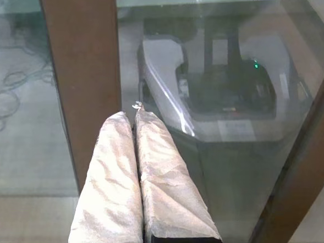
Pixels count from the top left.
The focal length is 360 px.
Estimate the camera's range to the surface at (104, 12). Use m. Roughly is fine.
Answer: 0.41 m
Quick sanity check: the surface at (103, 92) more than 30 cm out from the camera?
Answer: yes
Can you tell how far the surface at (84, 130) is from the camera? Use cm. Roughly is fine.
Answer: 55 cm
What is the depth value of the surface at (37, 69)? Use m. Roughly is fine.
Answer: 0.52 m
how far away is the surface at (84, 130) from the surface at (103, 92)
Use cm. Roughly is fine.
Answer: 8 cm
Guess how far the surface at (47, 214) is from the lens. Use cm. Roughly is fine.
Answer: 82 cm
